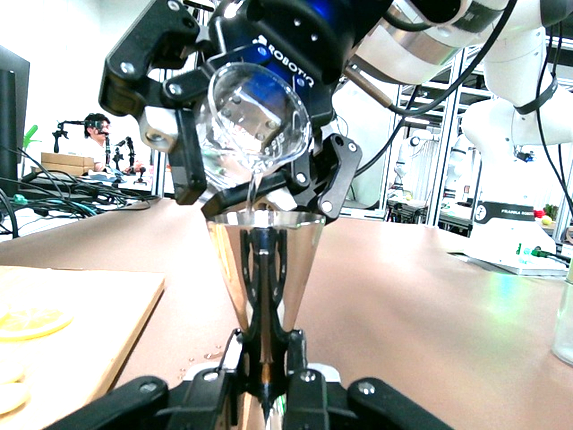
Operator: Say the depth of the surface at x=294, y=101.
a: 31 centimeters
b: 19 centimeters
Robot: b
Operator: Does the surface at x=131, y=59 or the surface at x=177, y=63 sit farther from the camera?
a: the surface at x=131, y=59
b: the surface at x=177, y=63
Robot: b
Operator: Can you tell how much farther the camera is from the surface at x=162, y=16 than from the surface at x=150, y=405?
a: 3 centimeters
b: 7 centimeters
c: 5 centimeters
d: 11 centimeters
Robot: b
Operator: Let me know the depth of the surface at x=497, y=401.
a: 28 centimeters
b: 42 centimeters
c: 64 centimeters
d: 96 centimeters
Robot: a
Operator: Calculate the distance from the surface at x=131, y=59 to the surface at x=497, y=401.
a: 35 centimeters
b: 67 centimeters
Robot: a
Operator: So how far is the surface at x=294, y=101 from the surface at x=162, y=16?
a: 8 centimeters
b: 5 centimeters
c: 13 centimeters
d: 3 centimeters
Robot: a
